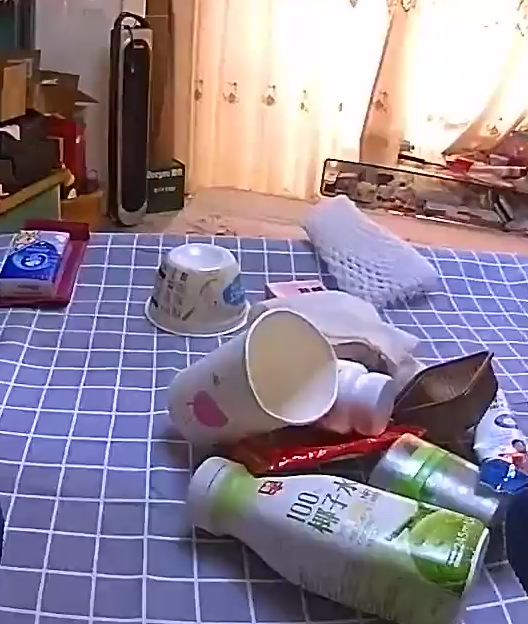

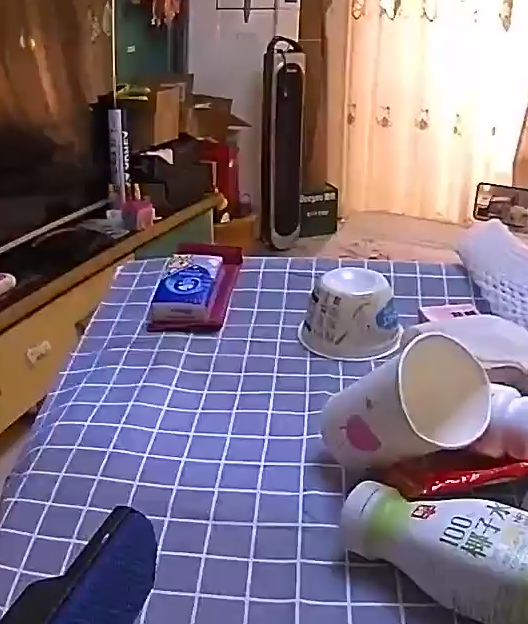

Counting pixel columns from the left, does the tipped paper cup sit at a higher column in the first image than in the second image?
No.

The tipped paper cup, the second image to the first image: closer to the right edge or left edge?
Left edge.

